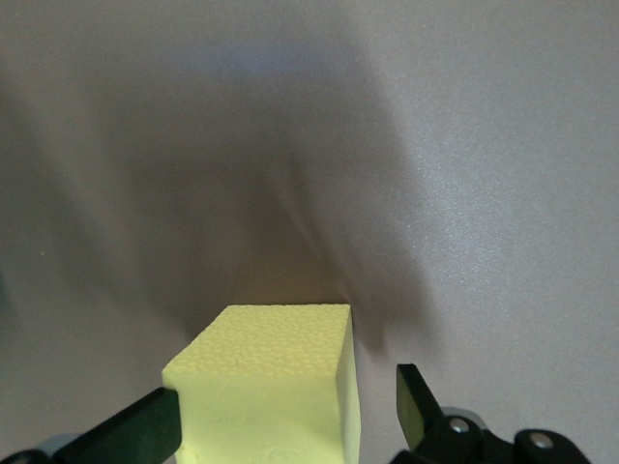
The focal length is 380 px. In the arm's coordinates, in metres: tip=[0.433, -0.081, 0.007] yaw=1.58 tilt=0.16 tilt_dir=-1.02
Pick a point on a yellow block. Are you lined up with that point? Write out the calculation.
Yellow block: at (265, 381)
Spot straight below the gripper: (287, 369)
Gap right in the image ≈ 0.001 m
Gap up in the image ≈ 0.021 m (measured parallel to the ground, though from here the point appears below the landing spot)
Image right, in the arm's axes = (cos(yaw), sin(yaw)) = (cos(1.58), sin(1.58)) = (-0.009, 1.000)
Image up, in the arm's axes = (-sin(yaw), cos(yaw)) = (-1.000, -0.009)
Move = gap right * image right + gap up * image up = 0.001 * (-0.009, 1.000) + 0.021 * (-1.000, -0.009) = (-0.021, 0.001) m
New position = tip + move = (0.433, -0.081) + (-0.021, 0.001) = (0.412, -0.080) m
Distance to move = sqrt((-0.021)^2 + 0.001^2) = 0.021 m
Lined up (within 0.02 m)? 0.021 >= 0.02, so no
